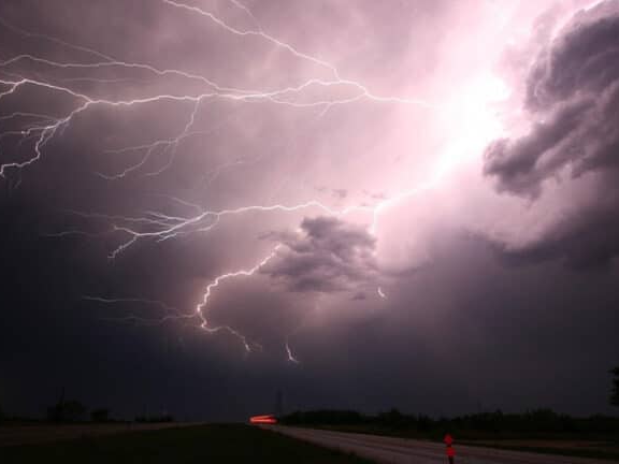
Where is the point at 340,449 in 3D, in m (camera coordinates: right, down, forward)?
(1.79, 12.74, 28.87)

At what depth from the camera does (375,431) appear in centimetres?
7473

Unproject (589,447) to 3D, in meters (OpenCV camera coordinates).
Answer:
(17.74, 13.87, 31.05)

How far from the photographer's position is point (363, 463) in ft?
65.1

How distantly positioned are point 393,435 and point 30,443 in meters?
39.4

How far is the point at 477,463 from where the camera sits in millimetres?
19491

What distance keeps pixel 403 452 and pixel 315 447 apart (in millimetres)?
6635

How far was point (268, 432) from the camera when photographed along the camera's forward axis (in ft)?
206

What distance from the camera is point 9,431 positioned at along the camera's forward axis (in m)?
44.0

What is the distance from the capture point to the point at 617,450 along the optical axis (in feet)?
89.7

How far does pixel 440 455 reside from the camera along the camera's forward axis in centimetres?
2400

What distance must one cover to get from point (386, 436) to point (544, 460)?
3537 centimetres

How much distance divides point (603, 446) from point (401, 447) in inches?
524

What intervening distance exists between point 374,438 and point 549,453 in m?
24.3

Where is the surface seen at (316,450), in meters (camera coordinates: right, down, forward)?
(0.42, 12.47, 28.17)

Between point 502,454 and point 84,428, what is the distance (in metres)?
56.8

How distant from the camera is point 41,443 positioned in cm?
2913

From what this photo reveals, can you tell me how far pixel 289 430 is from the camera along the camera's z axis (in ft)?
253
